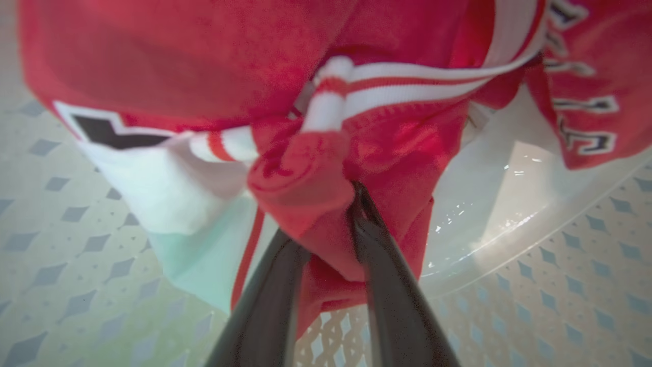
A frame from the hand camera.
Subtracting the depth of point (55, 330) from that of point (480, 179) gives 51 millimetres.
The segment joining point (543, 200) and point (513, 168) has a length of 27 millimetres.
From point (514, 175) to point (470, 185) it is 23 millimetres.
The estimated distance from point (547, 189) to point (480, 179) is 36 millimetres.
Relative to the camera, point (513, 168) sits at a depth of 135 millimetres.
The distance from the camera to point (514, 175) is 136 millimetres.
